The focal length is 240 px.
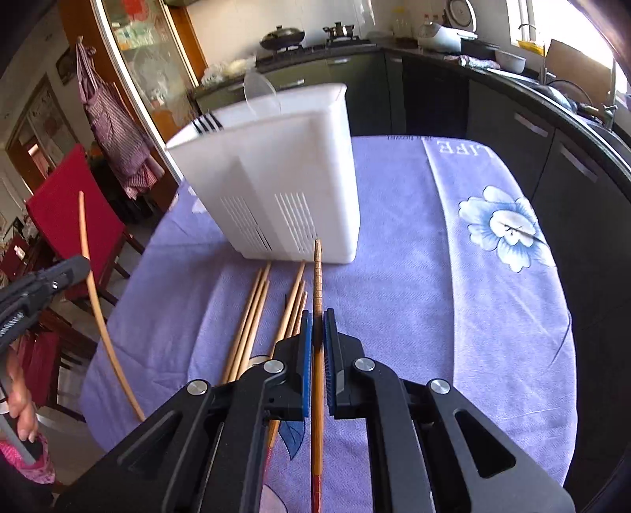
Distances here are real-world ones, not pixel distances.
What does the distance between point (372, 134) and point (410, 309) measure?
5.594 ft

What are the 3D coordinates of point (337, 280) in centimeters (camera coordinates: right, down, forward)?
(2.3, 1.9, 23.0)

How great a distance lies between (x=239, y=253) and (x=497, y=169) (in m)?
0.398

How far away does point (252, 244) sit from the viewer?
243mm

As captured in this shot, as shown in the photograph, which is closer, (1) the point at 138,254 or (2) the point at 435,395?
(2) the point at 435,395

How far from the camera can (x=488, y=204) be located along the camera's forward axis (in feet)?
0.799

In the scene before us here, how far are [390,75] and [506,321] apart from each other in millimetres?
1579

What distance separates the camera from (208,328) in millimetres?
228

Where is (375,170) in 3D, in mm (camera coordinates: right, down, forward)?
(88, -129, 322)

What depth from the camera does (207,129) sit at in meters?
0.186

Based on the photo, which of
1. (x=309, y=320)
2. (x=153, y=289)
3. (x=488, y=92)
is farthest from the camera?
(x=488, y=92)

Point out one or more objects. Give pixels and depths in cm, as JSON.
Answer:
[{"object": "carved wooden chopstick", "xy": [317, 276], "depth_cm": 14.6}]

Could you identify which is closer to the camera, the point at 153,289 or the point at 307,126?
the point at 307,126

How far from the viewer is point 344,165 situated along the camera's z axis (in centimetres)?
15.5

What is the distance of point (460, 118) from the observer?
2.281ft

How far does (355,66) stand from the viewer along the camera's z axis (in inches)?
44.90

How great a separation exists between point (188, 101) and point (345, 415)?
174.5 centimetres

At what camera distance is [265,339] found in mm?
210
